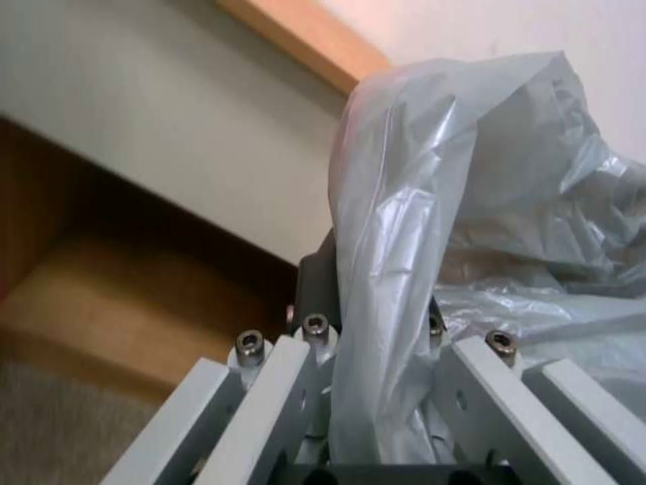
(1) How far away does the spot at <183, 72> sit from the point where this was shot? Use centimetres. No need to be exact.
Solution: 26 centimetres
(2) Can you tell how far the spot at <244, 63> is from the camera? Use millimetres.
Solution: 259 millimetres
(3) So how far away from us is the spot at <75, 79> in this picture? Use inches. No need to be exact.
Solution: 10 inches
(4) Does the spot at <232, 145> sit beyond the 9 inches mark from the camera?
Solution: yes
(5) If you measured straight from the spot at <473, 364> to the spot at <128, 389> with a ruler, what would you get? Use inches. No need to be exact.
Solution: 19 inches
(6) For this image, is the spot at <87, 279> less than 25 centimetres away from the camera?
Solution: no
